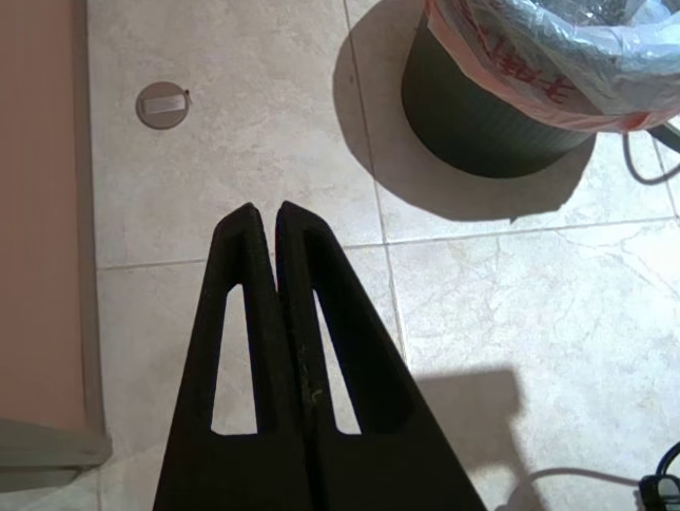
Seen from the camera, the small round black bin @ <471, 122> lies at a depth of 0.709 m.
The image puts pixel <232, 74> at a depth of 0.785 m.
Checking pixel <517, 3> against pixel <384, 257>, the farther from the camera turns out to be pixel <384, 257>.
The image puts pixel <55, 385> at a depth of 0.475 m.
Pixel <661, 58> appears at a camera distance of 0.497 m.
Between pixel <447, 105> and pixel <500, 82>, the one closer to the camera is pixel <500, 82>.
